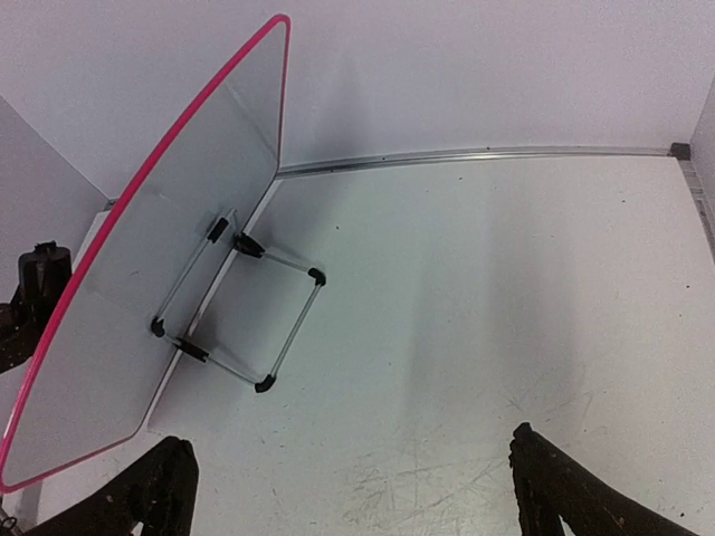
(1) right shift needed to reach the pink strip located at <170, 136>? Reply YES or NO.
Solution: NO
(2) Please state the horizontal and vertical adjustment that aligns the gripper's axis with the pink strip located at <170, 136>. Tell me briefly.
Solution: Shift 11.7 cm left and 6.7 cm up.
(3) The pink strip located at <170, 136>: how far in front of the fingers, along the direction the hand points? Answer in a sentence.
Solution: The forward distance from the fingertips along the tool axis to the pink strip located at <170, 136> is 17.4 cm.
